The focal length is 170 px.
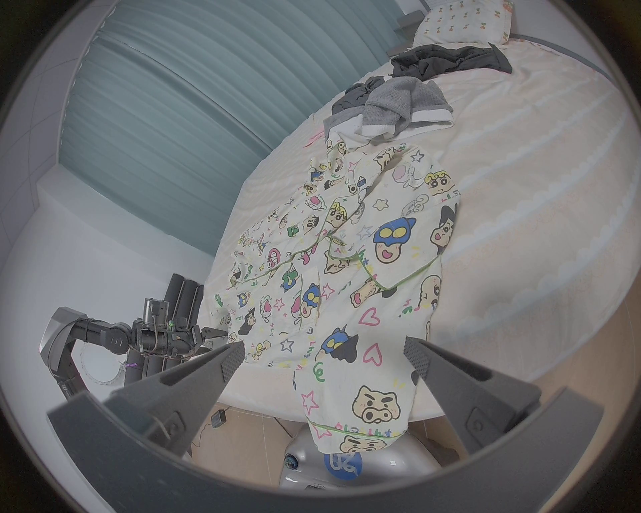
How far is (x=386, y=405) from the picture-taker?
13.0 centimetres

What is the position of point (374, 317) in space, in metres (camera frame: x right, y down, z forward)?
(0.056, 0.063, 0.171)

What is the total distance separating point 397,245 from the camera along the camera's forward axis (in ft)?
0.558

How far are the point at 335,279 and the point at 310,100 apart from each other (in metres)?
1.543

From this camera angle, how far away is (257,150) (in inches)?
53.34

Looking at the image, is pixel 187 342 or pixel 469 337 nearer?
pixel 469 337

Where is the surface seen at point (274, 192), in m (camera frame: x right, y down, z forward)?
(-0.172, -0.241, 0.615)

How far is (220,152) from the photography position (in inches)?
51.22

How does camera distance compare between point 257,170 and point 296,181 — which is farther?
point 257,170

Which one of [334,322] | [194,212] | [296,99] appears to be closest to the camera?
[334,322]

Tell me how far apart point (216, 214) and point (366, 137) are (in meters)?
2.020

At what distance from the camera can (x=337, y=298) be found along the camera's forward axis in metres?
0.216

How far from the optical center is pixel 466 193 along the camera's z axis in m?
0.163

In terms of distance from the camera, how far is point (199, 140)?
116.1 cm

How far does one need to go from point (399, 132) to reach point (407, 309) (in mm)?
333

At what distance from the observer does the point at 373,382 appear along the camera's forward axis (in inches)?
5.71

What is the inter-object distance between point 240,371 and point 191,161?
6.120 ft

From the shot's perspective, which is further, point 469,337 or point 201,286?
point 201,286

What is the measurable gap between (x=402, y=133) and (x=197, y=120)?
5.532ft

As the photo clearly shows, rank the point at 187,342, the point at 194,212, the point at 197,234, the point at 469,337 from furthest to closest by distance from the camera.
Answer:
the point at 197,234 > the point at 194,212 > the point at 187,342 > the point at 469,337

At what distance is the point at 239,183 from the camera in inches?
62.20

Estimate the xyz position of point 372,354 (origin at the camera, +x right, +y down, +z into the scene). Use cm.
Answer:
(5.2, 9.7, 15.5)

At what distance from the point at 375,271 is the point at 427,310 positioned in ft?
0.221
